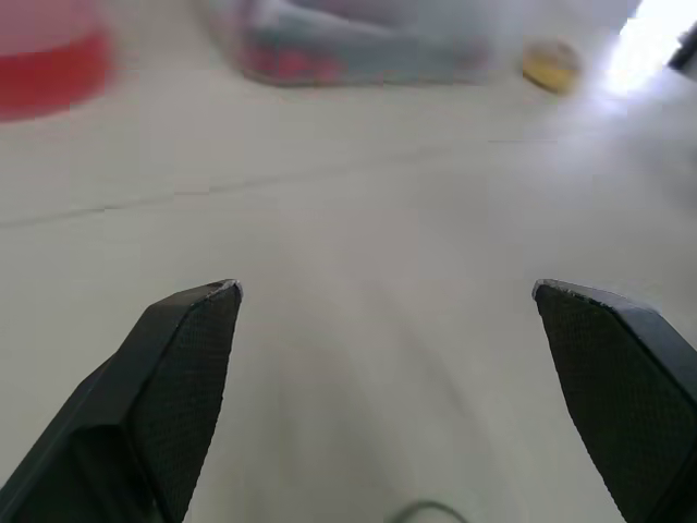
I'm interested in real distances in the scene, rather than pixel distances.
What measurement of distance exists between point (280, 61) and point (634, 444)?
365mm

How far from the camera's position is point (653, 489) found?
0.203 feet

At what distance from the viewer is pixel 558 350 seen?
91 millimetres

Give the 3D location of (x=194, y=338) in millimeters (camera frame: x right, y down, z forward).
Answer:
(-27, 13, 73)

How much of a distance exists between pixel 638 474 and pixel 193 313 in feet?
0.249

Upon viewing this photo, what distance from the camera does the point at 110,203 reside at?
0.237m

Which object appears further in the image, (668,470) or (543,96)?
(543,96)

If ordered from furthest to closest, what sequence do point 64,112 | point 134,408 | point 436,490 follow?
point 64,112
point 436,490
point 134,408

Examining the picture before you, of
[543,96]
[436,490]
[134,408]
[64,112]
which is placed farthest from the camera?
[543,96]

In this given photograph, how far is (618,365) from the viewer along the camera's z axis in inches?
2.76

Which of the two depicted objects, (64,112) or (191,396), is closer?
(191,396)

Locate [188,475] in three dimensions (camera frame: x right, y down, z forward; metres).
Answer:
(-0.026, 0.035, 0.070)

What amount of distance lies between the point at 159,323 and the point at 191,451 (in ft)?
0.072

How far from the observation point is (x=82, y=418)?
0.055 metres

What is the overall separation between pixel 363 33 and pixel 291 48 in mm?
59

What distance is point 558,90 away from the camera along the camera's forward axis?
54.7 cm

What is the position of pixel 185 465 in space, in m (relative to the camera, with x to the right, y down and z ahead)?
(-0.027, 0.033, 0.069)

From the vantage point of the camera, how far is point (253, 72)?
370 millimetres

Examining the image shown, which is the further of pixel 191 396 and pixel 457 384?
pixel 457 384

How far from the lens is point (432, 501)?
0.169 metres

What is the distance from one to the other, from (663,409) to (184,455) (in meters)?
0.073

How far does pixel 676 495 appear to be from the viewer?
60 mm

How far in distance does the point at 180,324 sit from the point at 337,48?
0.328m
